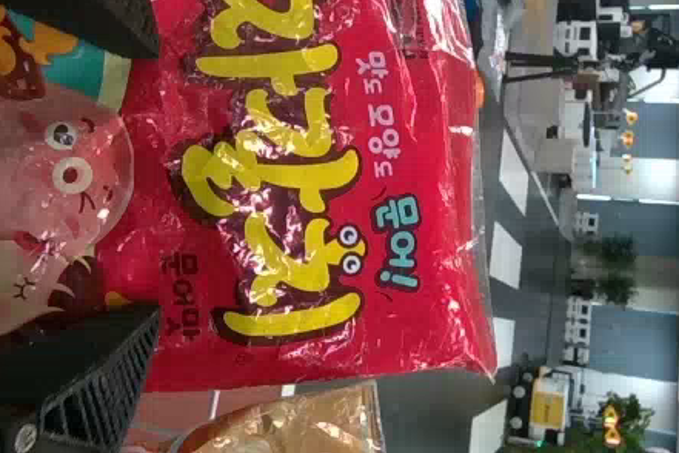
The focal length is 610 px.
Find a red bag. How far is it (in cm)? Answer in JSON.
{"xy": [299, 219], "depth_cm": 17.4}
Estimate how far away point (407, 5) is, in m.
0.191
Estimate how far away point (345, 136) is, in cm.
17.9
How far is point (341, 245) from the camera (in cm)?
17.6
